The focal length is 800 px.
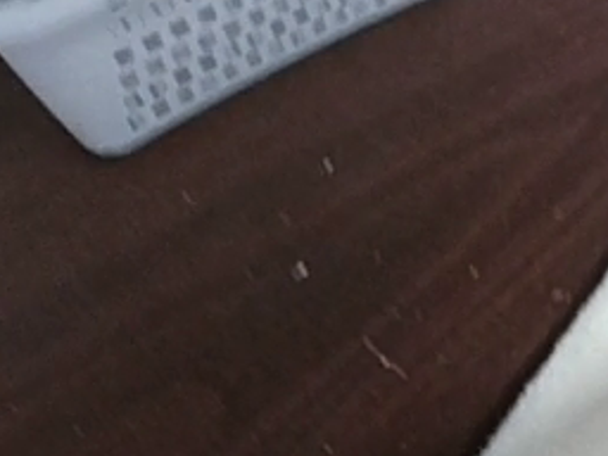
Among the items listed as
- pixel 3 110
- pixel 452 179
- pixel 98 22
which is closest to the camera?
pixel 98 22

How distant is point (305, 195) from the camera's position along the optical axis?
0.974 feet

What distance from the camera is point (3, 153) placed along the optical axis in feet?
1.064

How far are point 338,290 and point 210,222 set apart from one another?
0.056 metres

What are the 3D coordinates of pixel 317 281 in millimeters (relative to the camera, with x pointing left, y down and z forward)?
(-4, 18, 275)

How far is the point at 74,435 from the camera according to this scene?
9.81 inches

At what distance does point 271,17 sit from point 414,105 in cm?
7.0

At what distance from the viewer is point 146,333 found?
0.269m

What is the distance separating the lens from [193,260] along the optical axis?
28.5cm

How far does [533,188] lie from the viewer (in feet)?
0.955

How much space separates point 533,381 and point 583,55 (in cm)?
16.1

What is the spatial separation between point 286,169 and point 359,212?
3.5 centimetres

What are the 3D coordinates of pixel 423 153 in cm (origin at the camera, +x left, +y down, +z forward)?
(-4.6, -2.9, 30.4)

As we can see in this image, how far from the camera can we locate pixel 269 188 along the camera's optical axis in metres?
0.300

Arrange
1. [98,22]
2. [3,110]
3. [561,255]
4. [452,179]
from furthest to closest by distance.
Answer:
[3,110] > [452,179] > [561,255] > [98,22]

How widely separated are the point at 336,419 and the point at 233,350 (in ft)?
0.137

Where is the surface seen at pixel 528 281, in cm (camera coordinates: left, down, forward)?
(-7.7, 1.8, 26.7)

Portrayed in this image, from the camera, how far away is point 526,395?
0.798 ft

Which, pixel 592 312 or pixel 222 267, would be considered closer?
pixel 592 312

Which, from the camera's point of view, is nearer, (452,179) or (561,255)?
(561,255)

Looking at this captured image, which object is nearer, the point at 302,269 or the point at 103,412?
the point at 103,412

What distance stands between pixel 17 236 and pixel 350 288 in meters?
0.131

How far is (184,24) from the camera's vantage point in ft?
0.859
